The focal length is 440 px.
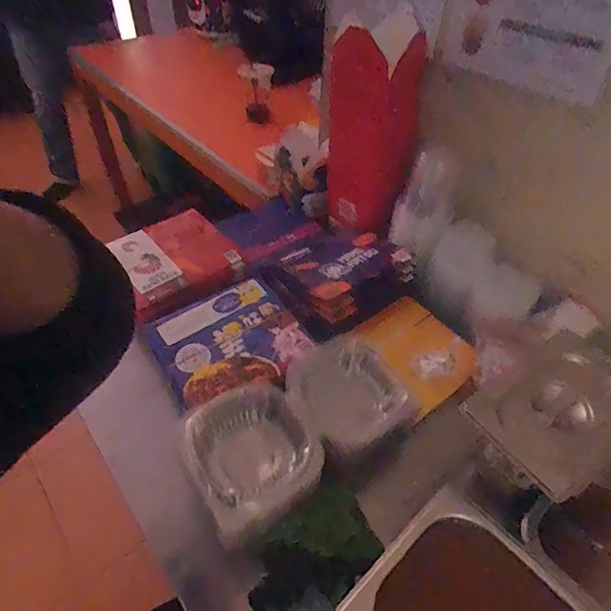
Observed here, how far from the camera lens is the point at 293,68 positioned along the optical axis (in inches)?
43.75

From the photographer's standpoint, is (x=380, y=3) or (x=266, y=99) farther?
(x=266, y=99)

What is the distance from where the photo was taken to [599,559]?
43.2 cm

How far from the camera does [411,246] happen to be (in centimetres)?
66.5

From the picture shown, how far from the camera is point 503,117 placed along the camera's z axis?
1.844ft

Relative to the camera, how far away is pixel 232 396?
47.3 cm

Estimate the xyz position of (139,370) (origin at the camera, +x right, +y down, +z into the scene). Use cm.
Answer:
(-20.2, 7.9, 52.9)

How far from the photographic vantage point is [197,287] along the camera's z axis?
60.4cm

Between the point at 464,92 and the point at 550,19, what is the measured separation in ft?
0.38

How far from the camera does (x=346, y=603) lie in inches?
13.91

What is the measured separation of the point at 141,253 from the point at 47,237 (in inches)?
19.18

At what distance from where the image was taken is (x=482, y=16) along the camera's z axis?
0.54 metres

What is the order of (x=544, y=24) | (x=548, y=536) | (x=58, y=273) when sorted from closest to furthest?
(x=58, y=273)
(x=548, y=536)
(x=544, y=24)

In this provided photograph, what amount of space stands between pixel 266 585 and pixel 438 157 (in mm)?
567

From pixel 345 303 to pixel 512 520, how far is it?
0.31m

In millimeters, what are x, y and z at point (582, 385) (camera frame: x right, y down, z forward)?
(285, 83, 448)

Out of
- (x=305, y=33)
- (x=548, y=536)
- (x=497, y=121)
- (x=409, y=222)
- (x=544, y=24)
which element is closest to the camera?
(x=548, y=536)

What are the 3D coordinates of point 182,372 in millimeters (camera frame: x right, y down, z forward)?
(-148, 81, 524)

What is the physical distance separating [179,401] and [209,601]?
0.20 m

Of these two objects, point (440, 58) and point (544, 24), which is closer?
point (544, 24)

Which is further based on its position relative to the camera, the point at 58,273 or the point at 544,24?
the point at 544,24

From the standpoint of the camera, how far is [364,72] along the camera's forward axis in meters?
0.60

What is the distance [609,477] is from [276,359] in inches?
15.83
